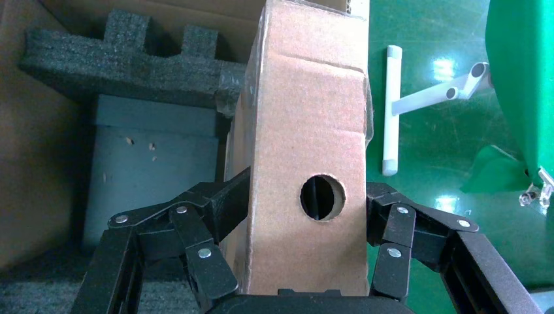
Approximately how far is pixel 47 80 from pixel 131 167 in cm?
13.9

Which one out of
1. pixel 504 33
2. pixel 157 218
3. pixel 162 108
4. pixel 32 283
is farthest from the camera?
pixel 504 33

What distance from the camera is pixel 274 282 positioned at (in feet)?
0.37

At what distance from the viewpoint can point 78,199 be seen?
1.378ft

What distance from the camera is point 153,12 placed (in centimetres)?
33.5

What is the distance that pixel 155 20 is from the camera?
345 mm

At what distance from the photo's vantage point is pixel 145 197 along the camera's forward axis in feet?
1.32

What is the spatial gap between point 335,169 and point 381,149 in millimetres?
1171

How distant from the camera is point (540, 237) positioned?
1481mm

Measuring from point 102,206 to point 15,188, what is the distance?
9.7 cm

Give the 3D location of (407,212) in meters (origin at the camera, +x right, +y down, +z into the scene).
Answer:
(0.049, 0.020, 0.109)

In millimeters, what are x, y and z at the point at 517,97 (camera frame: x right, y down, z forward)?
(515, -136, 610)

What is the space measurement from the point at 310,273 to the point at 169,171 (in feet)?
1.12

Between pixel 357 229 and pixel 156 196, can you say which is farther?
pixel 156 196

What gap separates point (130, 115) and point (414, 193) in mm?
1215

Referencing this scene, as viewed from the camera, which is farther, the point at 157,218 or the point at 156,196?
the point at 156,196

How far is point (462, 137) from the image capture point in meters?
1.33

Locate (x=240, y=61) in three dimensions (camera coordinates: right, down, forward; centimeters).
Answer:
(-5.6, -14.4, 41.4)

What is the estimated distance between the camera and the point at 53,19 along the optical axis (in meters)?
0.34

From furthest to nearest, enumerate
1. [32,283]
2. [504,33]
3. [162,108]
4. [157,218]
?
[504,33] → [162,108] → [32,283] → [157,218]

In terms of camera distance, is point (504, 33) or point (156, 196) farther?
point (504, 33)

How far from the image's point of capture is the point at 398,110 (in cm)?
114.9
